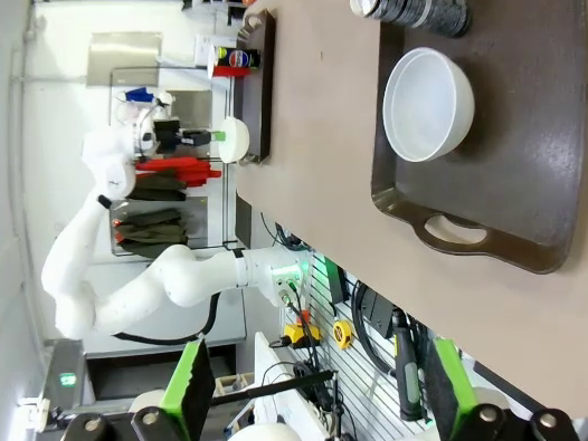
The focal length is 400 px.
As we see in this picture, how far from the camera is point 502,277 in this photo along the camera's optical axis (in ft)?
1.153

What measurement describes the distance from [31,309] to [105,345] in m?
1.091

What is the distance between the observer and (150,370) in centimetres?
490.8

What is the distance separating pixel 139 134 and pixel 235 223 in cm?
376.3

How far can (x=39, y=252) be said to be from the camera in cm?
388.5

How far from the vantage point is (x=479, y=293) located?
1.250 feet

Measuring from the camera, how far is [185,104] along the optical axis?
13.088 ft

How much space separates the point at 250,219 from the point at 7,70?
121.81 inches

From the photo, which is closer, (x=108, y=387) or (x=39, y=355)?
(x=39, y=355)

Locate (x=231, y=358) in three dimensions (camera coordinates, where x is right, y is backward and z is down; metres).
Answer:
(-0.896, -5.508, 1.970)

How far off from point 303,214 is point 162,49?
3.677 m

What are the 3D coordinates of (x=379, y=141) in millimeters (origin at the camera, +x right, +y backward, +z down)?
(107, -497, -101)

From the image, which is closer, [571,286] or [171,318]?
[571,286]

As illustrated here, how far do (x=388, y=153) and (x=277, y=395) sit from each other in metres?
1.060

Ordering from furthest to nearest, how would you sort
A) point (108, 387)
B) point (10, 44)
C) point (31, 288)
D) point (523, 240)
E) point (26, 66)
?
point (108, 387) > point (31, 288) > point (26, 66) > point (10, 44) > point (523, 240)

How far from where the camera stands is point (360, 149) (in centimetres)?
58.5

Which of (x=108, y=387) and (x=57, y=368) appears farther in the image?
(x=108, y=387)

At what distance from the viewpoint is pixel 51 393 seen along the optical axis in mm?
3672

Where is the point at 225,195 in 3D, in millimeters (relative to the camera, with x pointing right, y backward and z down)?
(-766, -4471, -276)

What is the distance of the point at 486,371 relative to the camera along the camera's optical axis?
512 millimetres

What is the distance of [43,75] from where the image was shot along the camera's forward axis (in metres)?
3.375

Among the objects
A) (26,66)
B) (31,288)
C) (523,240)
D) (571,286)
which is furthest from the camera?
(31,288)

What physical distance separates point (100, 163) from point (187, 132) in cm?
22.5
